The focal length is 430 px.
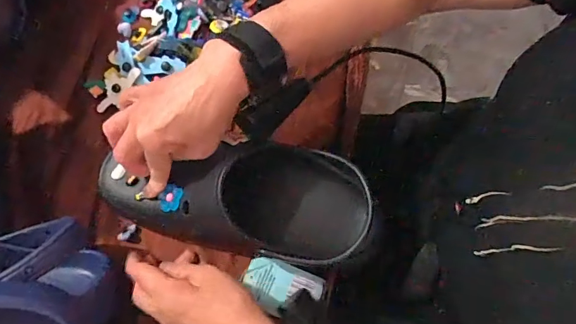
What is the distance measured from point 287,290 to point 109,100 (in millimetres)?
292

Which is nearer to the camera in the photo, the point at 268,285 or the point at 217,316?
the point at 217,316

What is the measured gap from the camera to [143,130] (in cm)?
33.9

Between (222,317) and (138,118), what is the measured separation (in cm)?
17.5

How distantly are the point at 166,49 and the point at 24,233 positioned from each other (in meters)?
0.240

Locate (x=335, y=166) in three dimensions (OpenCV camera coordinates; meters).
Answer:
(0.045, 0.004, 0.406)

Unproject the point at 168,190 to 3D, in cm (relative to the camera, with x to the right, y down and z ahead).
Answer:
(-11.0, 2.6, 39.4)

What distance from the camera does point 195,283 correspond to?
0.360 m

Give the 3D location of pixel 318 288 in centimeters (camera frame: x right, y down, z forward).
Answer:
(3.1, 12.7, 42.7)

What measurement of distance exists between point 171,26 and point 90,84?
114 mm

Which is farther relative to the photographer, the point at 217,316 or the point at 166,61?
the point at 166,61

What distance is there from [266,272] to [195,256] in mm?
73

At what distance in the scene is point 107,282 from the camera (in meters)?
0.420

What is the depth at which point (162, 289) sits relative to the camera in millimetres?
363

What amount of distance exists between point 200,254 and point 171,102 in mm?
166

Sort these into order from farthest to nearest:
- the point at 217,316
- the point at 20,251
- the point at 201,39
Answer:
the point at 201,39, the point at 20,251, the point at 217,316

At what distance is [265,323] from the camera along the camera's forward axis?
35.1 centimetres

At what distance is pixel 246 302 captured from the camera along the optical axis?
35.5 cm

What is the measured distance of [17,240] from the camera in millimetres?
397

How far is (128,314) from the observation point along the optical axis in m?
0.424

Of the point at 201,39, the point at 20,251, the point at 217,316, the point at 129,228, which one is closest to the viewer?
the point at 217,316

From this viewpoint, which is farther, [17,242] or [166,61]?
[166,61]

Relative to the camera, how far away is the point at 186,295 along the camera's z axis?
1.159 feet
